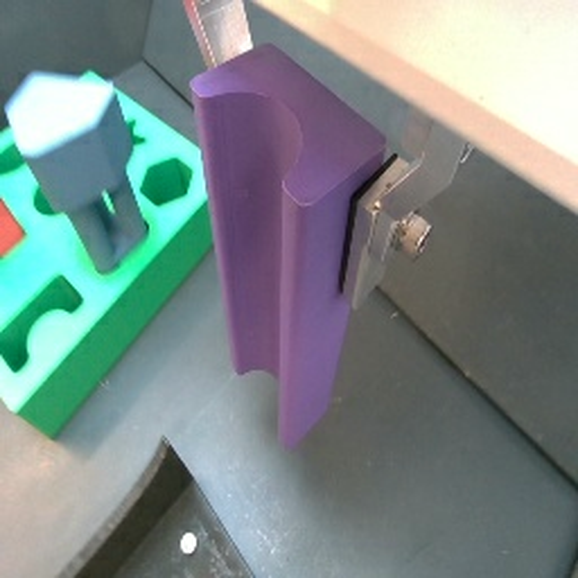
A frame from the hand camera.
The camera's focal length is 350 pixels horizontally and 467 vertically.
> At what distance from the camera does the surface at 238,161 appear? A rough figure will do. Tell me briefly.
6 inches from the camera.
> How far do you reckon the surface at 39,540 is from the surface at 414,515? A rough figure will do. Tell me briefly.
About 11 inches, straight-line.
> What's the distance from my viewpoint to the surface at 418,344? A rough figure will do. Tell me briefly.
The camera is 13 inches from the surface at 418,344.
> How far is it from the surface at 418,344 over to the surface at 152,107? A rough figure will do. Tell me briefly.
Estimated: 16 inches.
> Which is closer to the camera if you compare the surface at 77,195 and the surface at 152,107? Tell me briefly.
The closer one is the surface at 77,195.
> Estimate the distance between the camera and the surface at 95,202. A rough figure will do. Tell me briefly.
Somewhere near 11 inches.
> Need depth of the surface at 39,540 from the camera. A rough figure will do. Tell me briefly.
The depth is 10 inches.
